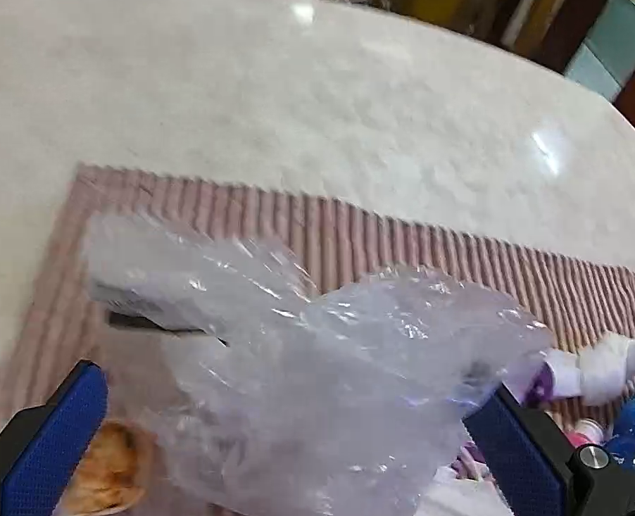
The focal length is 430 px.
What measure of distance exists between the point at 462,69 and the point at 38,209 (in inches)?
16.83

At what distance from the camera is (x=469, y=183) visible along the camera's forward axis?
31.6cm

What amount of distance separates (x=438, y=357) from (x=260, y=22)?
0.381m

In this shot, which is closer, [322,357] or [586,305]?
[322,357]

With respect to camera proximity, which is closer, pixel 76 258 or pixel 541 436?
pixel 541 436

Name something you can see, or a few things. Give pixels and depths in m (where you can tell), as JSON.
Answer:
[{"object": "crumpled clear plastic bag", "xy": [318, 364]}, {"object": "round marble table", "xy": [212, 82], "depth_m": 0.307}, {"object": "clear food wrapper", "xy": [107, 462]}]

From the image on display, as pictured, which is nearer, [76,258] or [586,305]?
[76,258]

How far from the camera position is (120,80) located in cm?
28.5

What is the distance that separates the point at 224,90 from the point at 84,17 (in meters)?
0.183

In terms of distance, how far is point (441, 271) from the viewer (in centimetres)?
25.9

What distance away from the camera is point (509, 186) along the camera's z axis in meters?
0.331

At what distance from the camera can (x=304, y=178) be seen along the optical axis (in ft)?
0.899

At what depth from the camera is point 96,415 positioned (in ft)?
0.332

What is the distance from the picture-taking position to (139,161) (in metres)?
0.248

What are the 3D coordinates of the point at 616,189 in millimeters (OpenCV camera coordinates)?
(333, -71, 394)

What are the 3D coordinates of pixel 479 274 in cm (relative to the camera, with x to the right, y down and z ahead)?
(10.4, 1.1, 26.6)

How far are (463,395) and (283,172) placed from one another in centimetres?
20.1

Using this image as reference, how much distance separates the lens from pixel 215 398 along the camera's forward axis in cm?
11.0
